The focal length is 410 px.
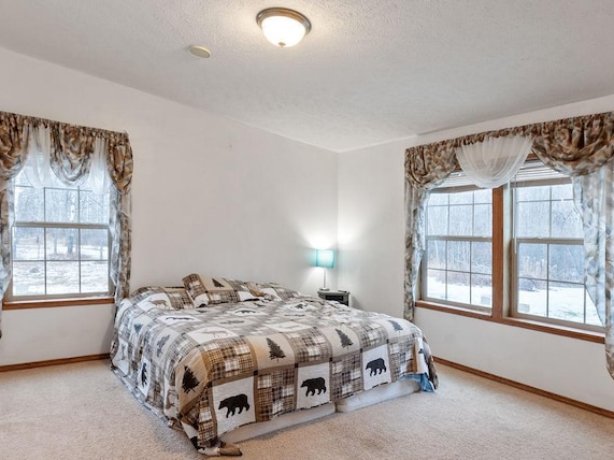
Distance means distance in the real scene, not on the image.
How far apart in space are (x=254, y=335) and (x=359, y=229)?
2.78m

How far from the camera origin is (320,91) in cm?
363

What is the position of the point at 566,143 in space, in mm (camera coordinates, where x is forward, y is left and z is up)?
(3104, -1952, 653)

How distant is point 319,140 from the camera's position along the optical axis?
5080mm

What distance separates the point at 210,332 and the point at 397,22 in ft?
7.44

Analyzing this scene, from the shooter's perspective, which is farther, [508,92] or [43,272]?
[43,272]

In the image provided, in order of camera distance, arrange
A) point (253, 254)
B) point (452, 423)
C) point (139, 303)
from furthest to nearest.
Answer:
point (253, 254) > point (139, 303) > point (452, 423)

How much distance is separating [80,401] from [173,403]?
3.43ft

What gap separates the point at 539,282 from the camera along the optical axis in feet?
11.6

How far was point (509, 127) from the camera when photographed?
3.58 meters

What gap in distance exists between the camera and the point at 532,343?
3408 mm

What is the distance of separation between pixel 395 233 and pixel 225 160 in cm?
212

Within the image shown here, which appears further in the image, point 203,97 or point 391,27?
point 203,97

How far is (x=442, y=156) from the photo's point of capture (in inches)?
159

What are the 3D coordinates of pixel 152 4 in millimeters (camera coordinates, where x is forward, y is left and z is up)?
(2649, 1005, 1463)

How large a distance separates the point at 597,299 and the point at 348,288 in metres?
2.81

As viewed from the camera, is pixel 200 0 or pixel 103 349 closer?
pixel 200 0

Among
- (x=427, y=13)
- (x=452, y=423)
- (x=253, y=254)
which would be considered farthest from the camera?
(x=253, y=254)

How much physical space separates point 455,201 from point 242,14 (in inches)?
107

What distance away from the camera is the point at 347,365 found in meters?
2.85

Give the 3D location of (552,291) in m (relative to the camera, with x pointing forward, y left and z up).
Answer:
(3.44, -2.05, -0.52)

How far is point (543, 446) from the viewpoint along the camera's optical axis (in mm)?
2490

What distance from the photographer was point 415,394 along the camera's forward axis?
3.24m
